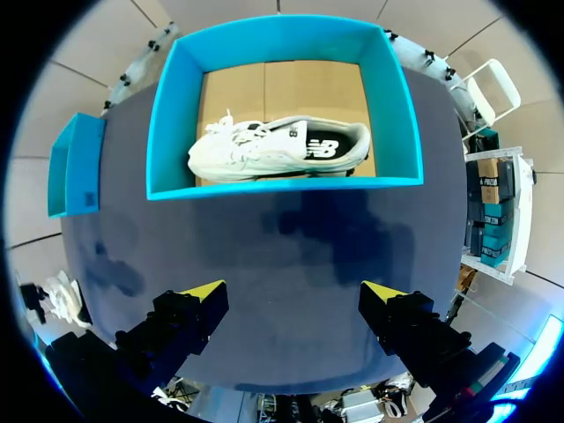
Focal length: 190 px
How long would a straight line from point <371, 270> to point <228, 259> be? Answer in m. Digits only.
0.294
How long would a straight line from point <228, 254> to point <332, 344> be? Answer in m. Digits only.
0.332
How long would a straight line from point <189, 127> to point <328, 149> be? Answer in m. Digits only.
0.264
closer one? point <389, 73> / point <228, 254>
point <389, 73>
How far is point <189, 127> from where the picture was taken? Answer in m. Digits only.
0.287
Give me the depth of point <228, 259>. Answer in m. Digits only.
0.348
